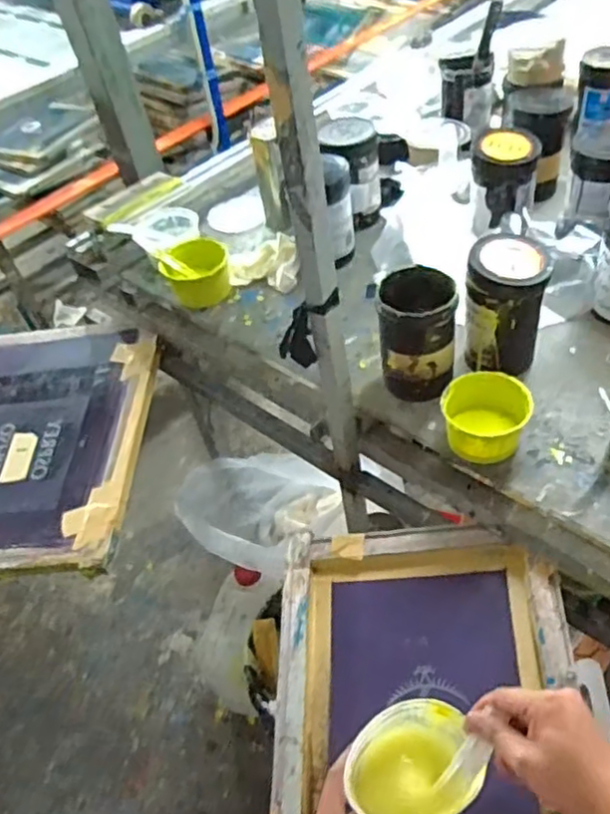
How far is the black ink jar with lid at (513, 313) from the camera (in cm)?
93.3
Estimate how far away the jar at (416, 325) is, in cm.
92.3
